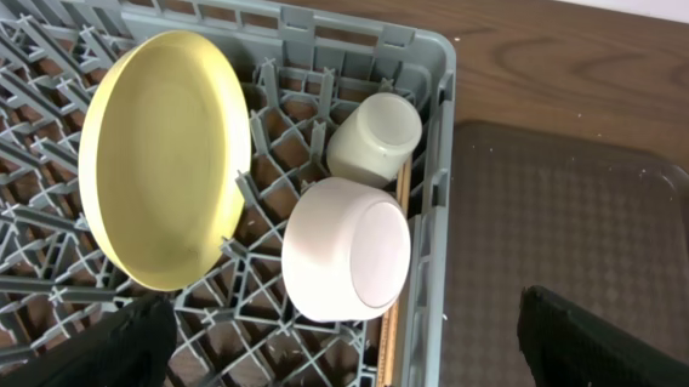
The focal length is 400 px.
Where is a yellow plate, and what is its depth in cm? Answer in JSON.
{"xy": [165, 137], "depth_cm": 29.1}
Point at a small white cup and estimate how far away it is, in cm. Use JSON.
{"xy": [346, 240], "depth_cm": 27.3}
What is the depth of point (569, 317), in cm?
7.6
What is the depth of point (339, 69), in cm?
42.6
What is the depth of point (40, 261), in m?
0.35
